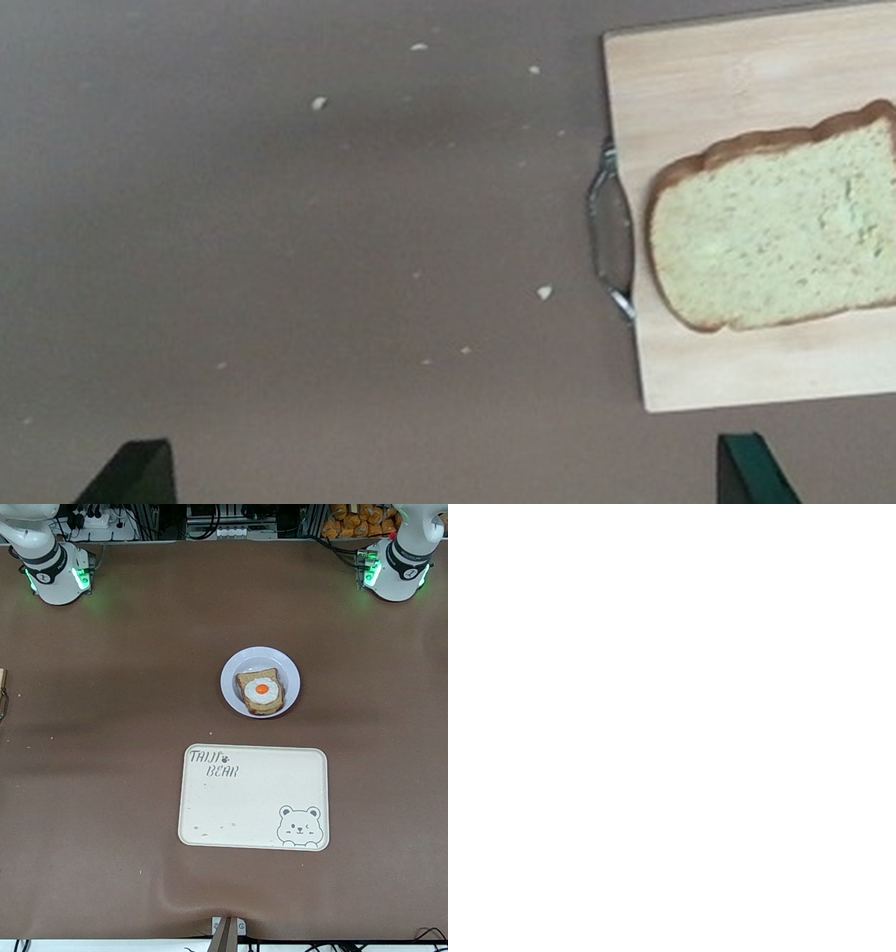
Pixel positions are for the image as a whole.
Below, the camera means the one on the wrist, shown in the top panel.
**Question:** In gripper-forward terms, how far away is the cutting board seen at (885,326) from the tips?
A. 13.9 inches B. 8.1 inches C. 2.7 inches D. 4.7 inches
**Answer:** A. 13.9 inches

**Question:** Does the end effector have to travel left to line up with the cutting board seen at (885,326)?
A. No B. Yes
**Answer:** A. No

